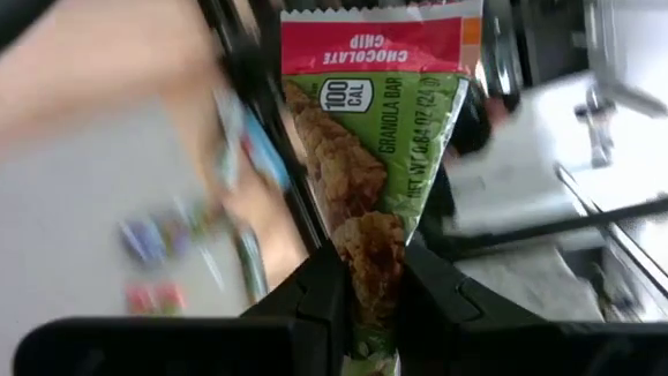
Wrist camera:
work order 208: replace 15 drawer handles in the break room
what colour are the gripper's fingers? the gripper's fingers are black.
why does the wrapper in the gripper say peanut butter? it actually says chocolate chip, not peanut butter.
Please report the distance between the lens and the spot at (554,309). Estimated at 2.7m.
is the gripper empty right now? no, it's holding something
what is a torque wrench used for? it's used to tighten bolts or nuts to a set torque.
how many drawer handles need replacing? 15 drawer handles
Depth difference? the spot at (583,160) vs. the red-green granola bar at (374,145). Estimated 3.5m.
